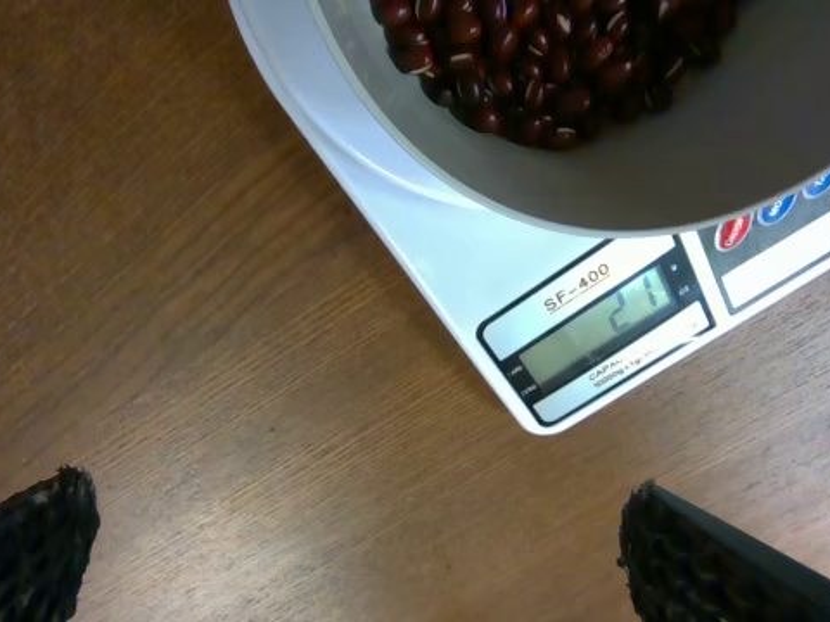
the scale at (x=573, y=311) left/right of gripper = right
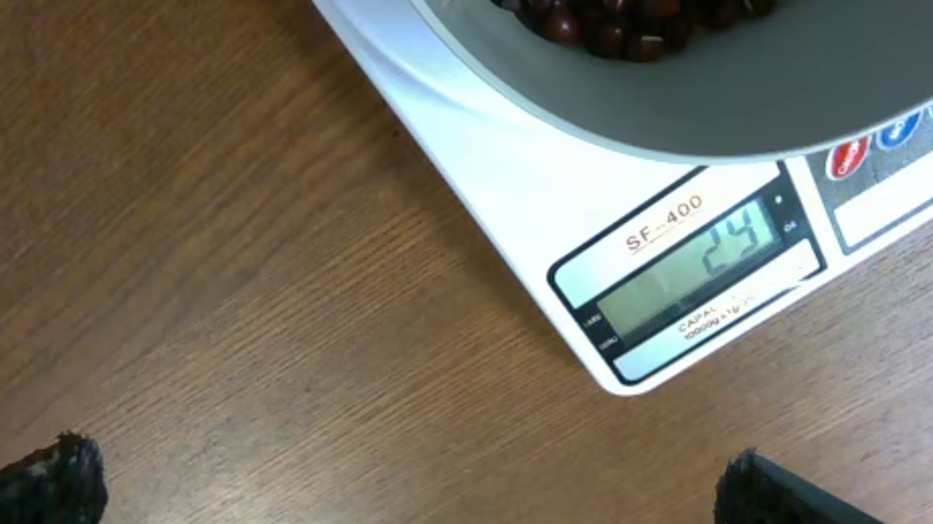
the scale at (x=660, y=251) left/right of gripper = right
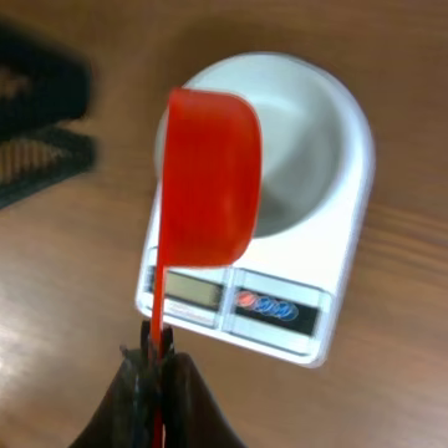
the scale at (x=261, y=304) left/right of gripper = right
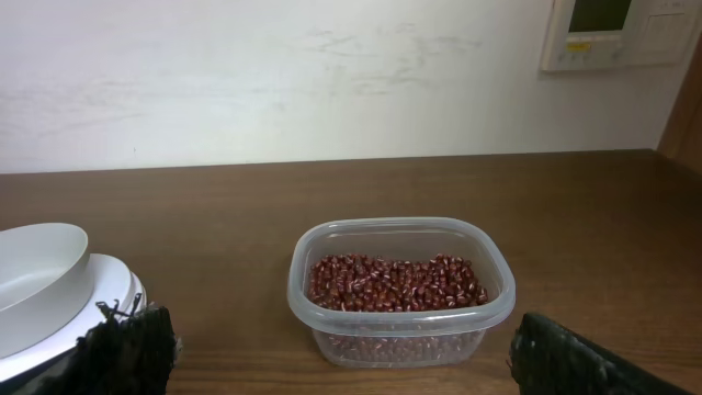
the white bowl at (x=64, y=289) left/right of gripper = left
